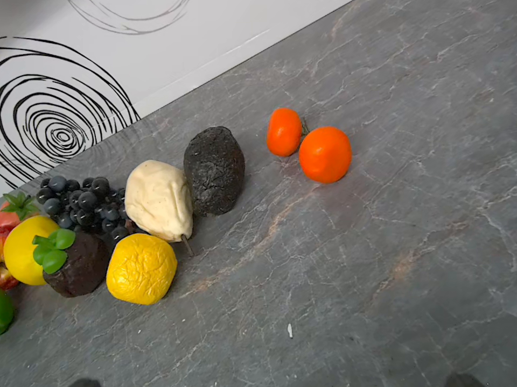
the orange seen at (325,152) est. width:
4.2 cm.
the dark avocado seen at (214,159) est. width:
5.4 cm.
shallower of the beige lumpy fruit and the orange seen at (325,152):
The orange.
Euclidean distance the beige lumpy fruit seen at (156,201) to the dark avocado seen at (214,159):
6.4 cm.
